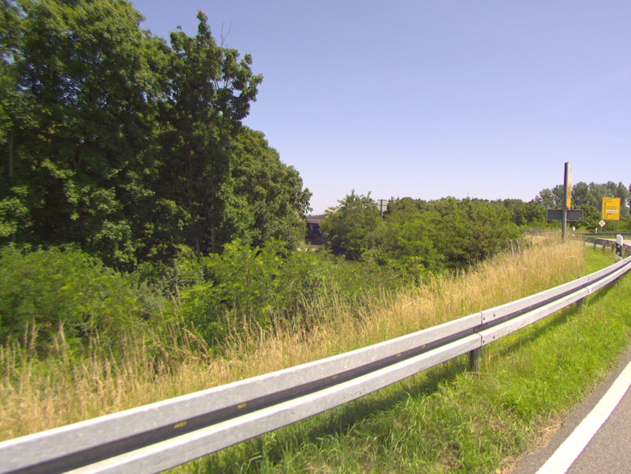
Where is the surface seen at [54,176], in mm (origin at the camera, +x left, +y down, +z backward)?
(13426, -3007, -23027)

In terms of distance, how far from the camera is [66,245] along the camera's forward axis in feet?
81.4

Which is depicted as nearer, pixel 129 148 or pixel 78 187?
pixel 78 187

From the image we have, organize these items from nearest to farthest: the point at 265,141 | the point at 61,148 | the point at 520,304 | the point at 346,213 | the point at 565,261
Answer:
the point at 520,304 < the point at 565,261 < the point at 61,148 < the point at 265,141 < the point at 346,213

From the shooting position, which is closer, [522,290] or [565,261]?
[522,290]

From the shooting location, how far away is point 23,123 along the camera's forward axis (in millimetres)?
22114

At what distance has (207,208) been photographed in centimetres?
2799

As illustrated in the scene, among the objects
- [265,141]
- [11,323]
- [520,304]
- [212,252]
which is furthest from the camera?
[265,141]

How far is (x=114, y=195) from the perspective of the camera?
26.6 m

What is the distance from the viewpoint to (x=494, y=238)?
74.6 feet

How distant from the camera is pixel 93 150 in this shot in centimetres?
2470

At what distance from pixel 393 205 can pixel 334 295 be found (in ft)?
140

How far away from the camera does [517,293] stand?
9057mm

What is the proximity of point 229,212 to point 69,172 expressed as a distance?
9.42 metres

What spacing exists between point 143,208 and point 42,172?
6.07 meters

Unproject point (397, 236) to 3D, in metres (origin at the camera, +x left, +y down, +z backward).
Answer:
(-4.97, -0.02, -26.51)

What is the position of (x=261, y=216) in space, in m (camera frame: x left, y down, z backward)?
(3.76, -1.42, -31.05)

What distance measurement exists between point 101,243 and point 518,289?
23979 mm

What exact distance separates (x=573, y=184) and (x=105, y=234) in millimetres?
24419

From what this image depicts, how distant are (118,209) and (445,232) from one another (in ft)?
61.2

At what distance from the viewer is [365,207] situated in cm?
6372

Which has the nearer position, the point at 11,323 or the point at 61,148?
the point at 11,323

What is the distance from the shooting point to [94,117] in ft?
77.6
